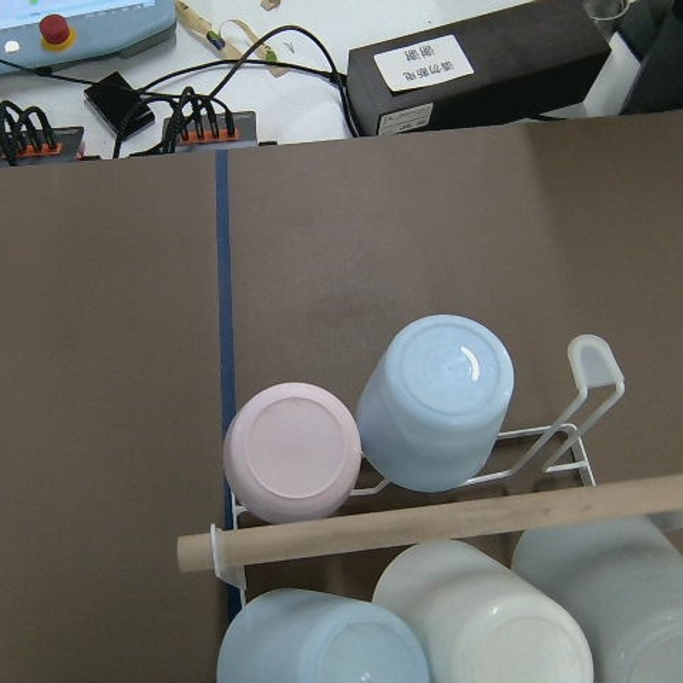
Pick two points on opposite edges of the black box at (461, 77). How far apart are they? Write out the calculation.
Actual span ~ 23.4 cm
Opposite edges: (353, 106), (604, 39)
Apparent span = sqrt((604 - 353)**2 + (106 - 39)**2) = 260 px
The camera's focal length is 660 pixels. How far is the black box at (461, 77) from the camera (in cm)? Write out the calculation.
Depth = focal length * actual span / apparent span = 660 * 23.4 / 260 = 59.4 cm
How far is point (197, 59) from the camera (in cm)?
70.7
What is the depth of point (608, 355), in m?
0.298
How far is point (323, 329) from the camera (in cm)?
47.7
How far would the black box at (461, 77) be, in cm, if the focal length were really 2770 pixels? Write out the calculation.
Depth = focal length * actual span / apparent span = 2770 * 23.4 / 260 = 249.3 cm
